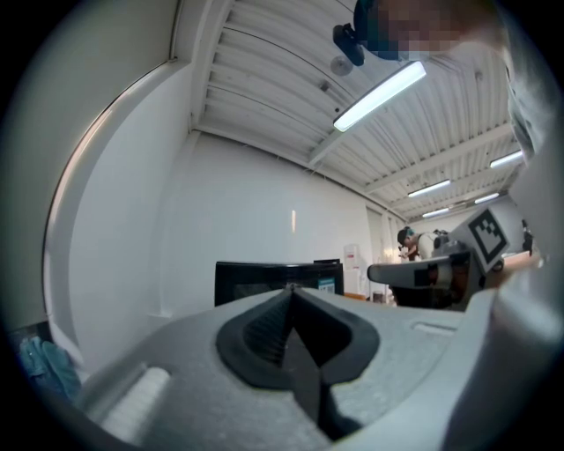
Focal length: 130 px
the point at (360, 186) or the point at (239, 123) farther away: The point at (360, 186)
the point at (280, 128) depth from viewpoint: 1.8 m
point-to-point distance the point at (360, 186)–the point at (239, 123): 3.1 m
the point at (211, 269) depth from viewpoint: 1.3 m
